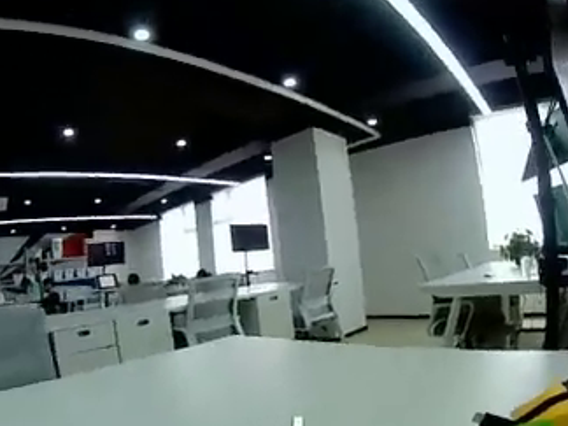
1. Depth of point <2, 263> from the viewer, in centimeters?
478.3 cm
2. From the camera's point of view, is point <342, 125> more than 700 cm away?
No
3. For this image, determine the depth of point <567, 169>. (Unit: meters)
3.512 m
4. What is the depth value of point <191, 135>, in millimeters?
4734 mm
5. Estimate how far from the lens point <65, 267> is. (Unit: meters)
5.083 m
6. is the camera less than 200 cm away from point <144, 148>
No
